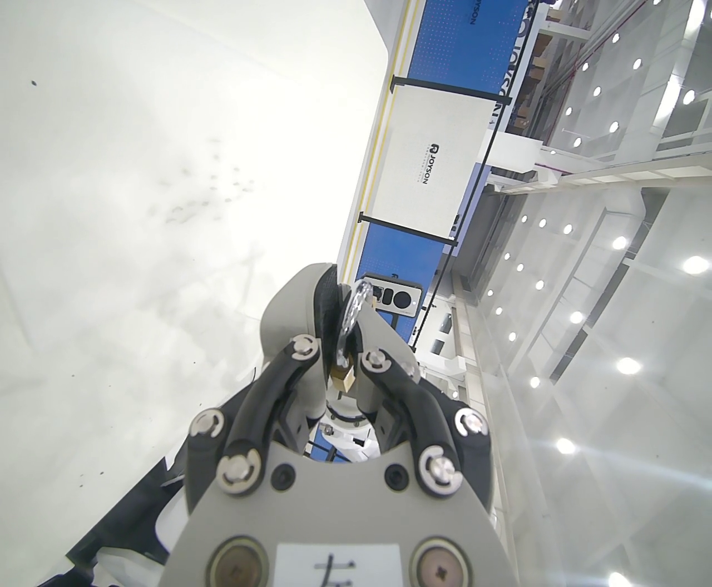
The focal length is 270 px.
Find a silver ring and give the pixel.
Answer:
(351, 313)

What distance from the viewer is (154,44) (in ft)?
0.485

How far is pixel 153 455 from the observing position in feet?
0.995

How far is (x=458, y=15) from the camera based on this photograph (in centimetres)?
229.4

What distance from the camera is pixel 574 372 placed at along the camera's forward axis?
13.572 feet

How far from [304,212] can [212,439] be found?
15.81 inches

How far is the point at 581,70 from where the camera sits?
4524mm

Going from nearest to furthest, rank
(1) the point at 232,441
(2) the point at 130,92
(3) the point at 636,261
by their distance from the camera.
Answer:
(1) the point at 232,441
(2) the point at 130,92
(3) the point at 636,261

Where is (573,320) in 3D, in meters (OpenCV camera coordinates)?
(3.900, 0.466, 4.410)

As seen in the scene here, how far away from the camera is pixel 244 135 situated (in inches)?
9.80

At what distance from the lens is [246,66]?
218 millimetres

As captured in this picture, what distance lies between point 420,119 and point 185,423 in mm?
3258

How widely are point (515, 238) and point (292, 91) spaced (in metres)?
7.392

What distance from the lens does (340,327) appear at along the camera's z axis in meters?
0.115

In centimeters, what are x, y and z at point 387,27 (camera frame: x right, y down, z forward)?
(34.1, -218.9, 206.0)

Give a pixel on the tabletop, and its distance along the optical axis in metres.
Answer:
(112, 222), 0.169 metres

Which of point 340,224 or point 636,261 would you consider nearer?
point 340,224

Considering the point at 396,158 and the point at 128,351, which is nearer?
the point at 128,351

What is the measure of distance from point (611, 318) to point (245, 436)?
5.481 meters
